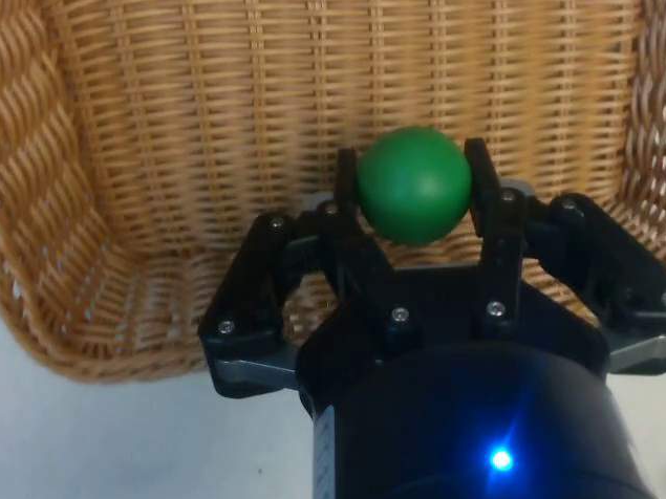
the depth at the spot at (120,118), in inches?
Looks like 10.7in.

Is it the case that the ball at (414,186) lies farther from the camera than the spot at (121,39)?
no

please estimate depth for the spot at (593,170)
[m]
Looks like 0.303m.

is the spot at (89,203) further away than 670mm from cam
no

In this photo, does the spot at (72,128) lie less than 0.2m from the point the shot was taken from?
no

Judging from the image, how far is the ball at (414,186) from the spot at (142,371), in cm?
Around 13.8cm.

